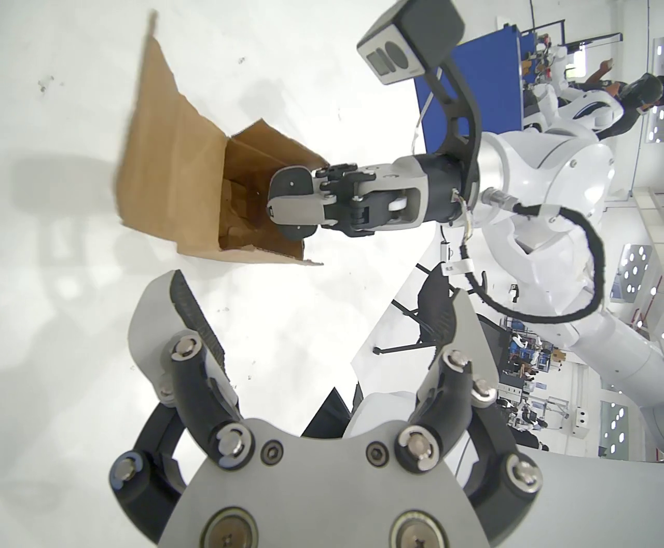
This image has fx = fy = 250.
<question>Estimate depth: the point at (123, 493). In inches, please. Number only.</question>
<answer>2.1</answer>
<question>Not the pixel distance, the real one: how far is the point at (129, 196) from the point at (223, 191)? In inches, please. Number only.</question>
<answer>3.2</answer>
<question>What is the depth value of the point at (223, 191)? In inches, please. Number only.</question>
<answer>9.6</answer>
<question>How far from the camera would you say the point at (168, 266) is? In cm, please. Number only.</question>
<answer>22.0</answer>
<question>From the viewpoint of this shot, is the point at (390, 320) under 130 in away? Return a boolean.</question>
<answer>True</answer>
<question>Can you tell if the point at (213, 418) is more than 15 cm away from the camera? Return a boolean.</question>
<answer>False</answer>
